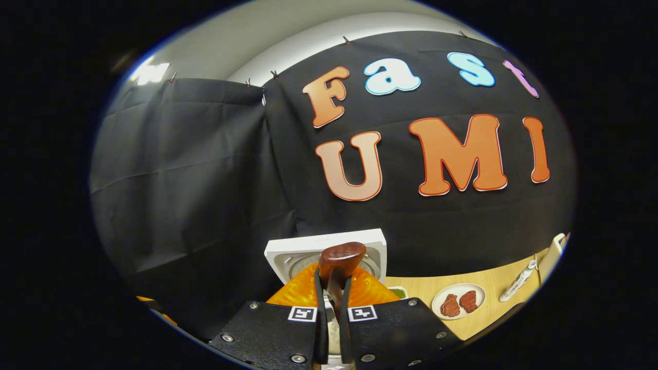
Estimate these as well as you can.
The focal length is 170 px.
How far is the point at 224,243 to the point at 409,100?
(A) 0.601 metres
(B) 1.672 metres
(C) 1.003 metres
C
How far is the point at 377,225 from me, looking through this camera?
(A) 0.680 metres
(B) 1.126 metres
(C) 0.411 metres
A
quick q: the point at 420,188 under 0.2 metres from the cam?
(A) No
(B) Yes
A
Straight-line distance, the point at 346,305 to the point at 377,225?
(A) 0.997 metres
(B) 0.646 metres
B
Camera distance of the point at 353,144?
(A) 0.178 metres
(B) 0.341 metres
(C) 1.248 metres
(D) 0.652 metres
D
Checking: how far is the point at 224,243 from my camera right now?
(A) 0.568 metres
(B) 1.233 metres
A
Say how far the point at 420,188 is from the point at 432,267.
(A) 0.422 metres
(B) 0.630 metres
A
